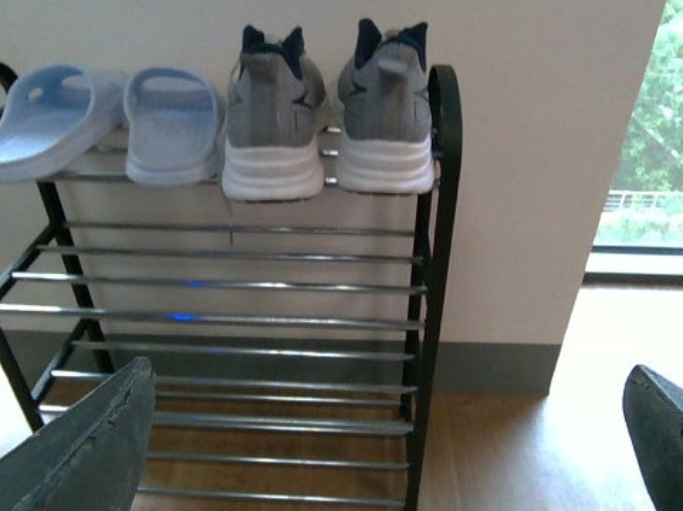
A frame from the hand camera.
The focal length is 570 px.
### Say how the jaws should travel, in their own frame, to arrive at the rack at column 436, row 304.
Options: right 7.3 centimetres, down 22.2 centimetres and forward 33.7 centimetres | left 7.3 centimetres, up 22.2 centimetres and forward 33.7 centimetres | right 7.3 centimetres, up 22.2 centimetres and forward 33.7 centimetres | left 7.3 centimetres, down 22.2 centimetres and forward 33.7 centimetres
right 7.3 centimetres, down 22.2 centimetres and forward 33.7 centimetres

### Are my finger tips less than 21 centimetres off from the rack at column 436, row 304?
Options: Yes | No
No

